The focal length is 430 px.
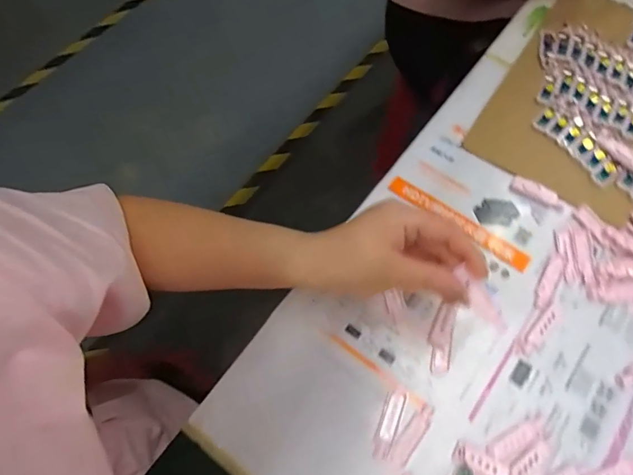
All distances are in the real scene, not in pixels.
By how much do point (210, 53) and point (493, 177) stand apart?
1338 mm

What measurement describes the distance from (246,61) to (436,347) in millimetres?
1436

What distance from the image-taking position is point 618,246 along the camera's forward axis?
15.01 inches

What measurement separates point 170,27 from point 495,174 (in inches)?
55.65

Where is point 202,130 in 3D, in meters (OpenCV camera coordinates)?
(-0.424, -0.406, 1.690)

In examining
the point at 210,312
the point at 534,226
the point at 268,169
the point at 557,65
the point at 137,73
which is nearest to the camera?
the point at 534,226

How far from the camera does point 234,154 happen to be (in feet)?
5.819

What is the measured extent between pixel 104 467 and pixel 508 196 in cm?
40.0

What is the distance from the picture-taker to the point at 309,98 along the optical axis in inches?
66.75

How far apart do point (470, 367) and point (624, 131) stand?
31.0 centimetres

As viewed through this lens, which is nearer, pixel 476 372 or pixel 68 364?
pixel 68 364

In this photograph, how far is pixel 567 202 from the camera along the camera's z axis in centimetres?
41.1

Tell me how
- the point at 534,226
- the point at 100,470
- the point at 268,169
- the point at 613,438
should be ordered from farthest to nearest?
the point at 268,169 > the point at 534,226 > the point at 613,438 > the point at 100,470

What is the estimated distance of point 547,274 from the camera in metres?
0.383

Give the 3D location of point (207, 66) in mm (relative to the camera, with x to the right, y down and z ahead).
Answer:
(-371, -592, 1541)

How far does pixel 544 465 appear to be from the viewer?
32.6 centimetres

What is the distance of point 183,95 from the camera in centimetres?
160.5

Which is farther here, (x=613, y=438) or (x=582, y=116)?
(x=582, y=116)

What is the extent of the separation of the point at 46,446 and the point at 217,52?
151.8 cm

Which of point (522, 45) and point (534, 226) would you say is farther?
point (522, 45)

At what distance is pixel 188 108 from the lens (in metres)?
1.634

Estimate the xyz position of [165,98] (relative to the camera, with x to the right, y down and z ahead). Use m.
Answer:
(-0.531, -0.497, 1.606)

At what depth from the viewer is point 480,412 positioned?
0.350m
